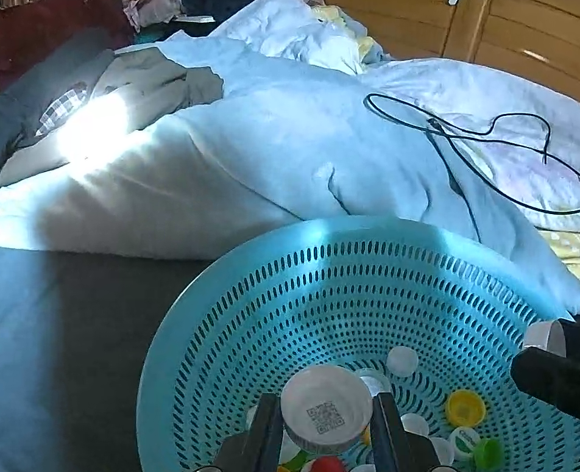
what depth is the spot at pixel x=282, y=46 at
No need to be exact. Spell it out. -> thirty-nine inches
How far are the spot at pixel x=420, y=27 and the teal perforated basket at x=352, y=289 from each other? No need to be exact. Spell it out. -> forty-three inches
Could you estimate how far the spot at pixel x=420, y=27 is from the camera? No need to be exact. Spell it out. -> forty-two inches
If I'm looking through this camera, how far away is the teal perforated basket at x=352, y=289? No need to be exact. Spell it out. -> fifteen inches
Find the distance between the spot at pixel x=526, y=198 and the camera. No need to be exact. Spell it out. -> eighteen inches
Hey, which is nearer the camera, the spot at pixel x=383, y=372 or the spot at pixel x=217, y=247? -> the spot at pixel x=383, y=372
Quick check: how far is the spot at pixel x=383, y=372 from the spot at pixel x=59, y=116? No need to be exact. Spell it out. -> thirty-one inches
